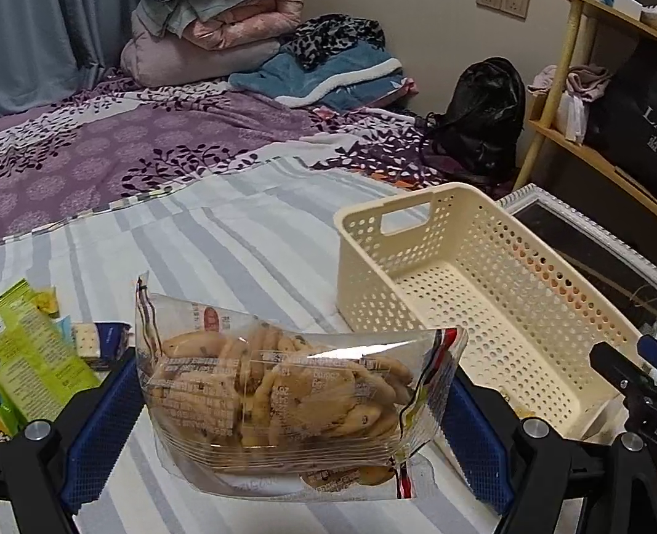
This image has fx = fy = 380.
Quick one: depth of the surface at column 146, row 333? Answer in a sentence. It's about 3.7 inches away.
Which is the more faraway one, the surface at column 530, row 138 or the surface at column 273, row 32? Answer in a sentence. The surface at column 273, row 32 is the farther one.
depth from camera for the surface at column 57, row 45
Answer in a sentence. The surface at column 57, row 45 sits about 35.9 inches away.
